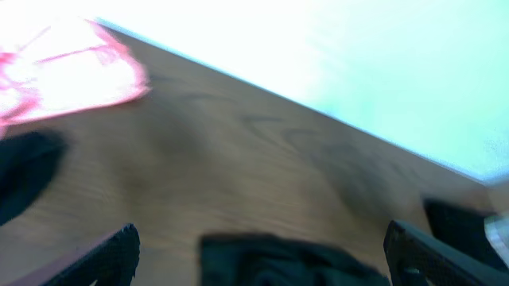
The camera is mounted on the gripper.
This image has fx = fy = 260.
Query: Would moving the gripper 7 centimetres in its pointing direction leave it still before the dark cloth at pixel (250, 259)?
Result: yes
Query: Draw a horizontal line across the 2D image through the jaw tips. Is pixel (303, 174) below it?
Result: no
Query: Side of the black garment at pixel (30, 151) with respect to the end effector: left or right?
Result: left
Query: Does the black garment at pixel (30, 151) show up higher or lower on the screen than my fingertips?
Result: higher
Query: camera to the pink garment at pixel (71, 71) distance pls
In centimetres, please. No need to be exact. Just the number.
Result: 36
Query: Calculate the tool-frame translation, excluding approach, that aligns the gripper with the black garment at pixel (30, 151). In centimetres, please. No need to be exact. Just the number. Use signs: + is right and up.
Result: (-23, -5)
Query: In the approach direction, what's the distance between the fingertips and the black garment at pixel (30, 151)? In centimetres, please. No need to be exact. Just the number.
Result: 15
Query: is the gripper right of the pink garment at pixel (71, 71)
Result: yes
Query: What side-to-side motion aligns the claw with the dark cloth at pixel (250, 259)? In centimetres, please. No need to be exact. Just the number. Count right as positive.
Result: -1
